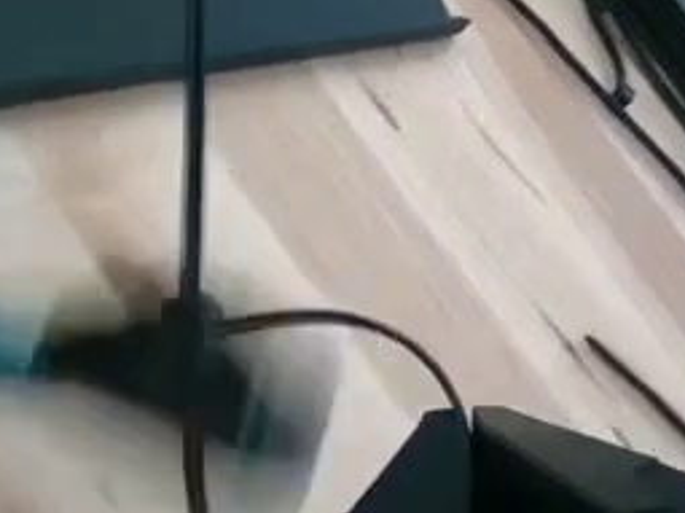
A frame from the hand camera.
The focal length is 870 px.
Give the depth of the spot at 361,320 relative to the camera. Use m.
0.234 meters or so.
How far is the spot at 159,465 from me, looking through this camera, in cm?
19.8 centimeters, roughly.
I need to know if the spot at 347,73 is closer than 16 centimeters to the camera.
Nope.
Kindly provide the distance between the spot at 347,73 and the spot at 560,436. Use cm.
approx 19.3 centimeters
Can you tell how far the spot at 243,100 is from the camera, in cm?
Maybe 24.9 centimeters.
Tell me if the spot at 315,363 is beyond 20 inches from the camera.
Nope.
